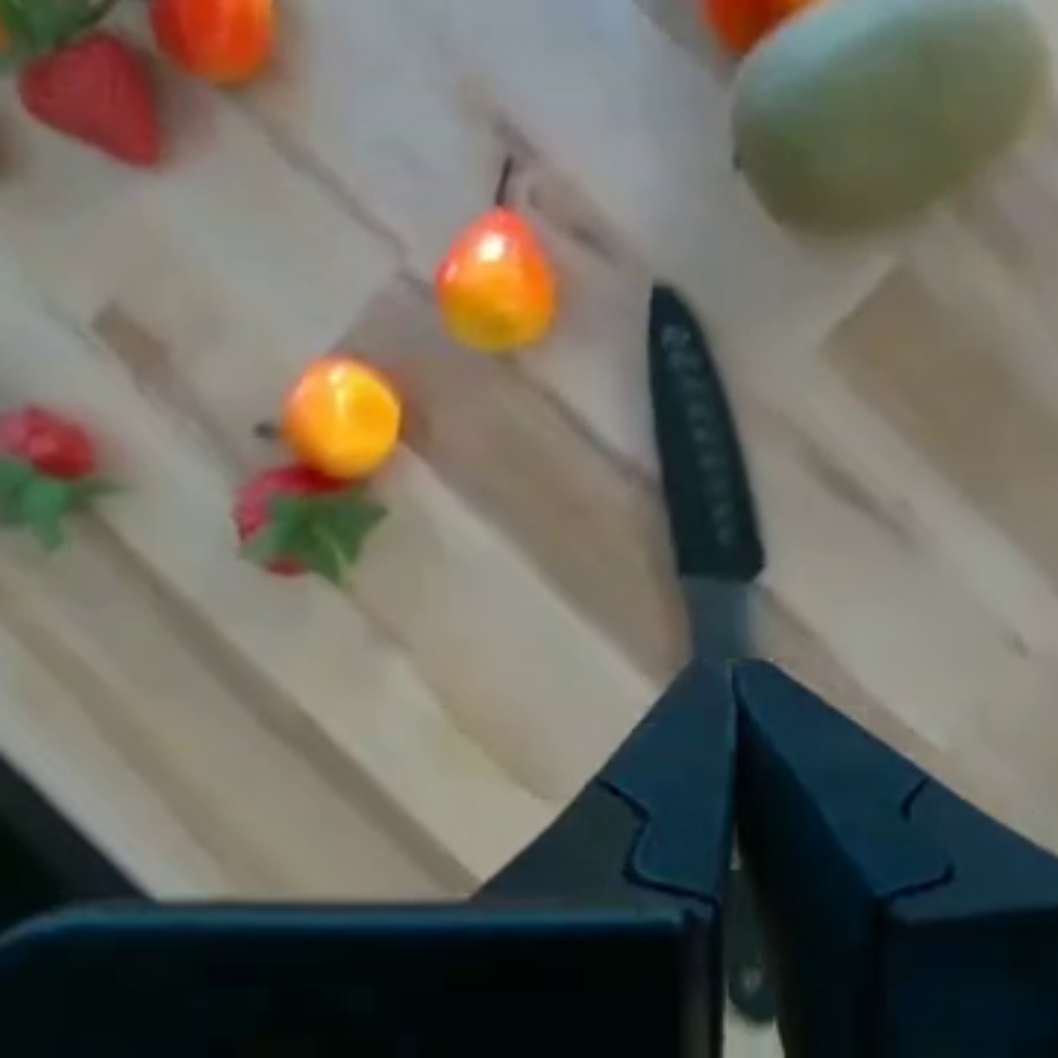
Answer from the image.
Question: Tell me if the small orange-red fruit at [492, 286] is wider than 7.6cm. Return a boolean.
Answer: false

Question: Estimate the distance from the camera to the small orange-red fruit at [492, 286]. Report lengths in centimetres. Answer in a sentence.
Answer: Its depth is about 24.0cm.

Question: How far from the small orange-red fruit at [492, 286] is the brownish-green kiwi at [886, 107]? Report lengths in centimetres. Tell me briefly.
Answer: Looks like 10.2cm.

